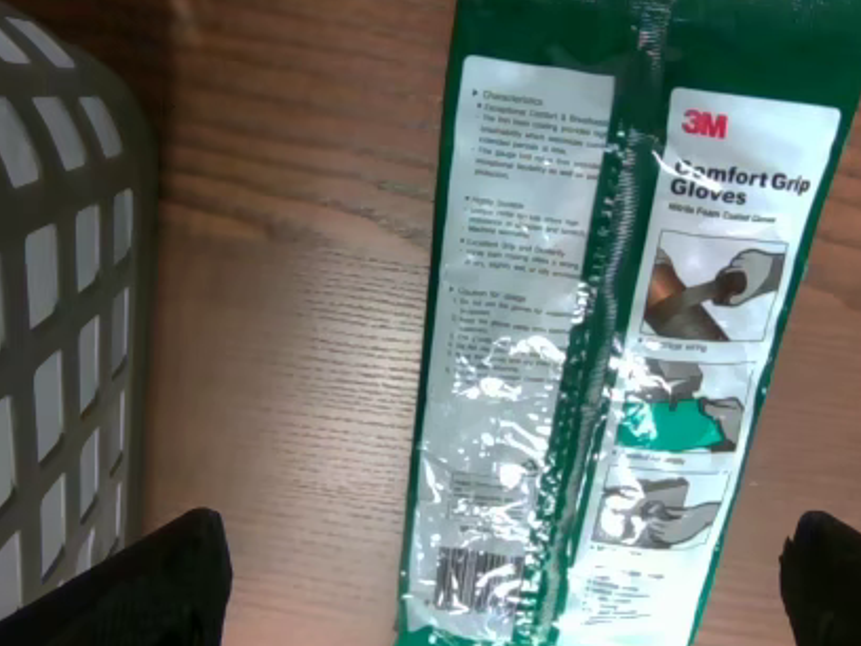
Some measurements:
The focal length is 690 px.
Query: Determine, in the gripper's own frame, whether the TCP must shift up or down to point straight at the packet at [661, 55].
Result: up
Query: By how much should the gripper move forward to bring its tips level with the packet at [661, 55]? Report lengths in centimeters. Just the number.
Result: 16.8
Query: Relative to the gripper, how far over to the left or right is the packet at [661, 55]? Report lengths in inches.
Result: right: 2.1
